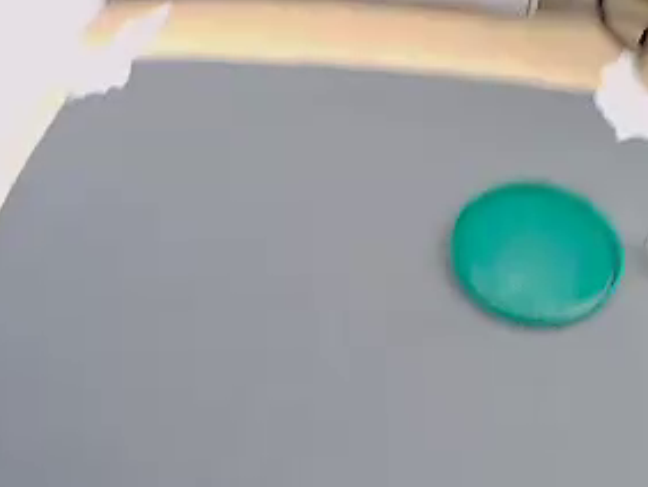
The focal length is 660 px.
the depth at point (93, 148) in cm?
37.2 cm.
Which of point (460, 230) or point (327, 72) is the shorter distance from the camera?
Point (460, 230), I think.
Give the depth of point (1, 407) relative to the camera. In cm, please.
Depth: 25.9 cm.
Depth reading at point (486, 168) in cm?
The depth is 34.4 cm.
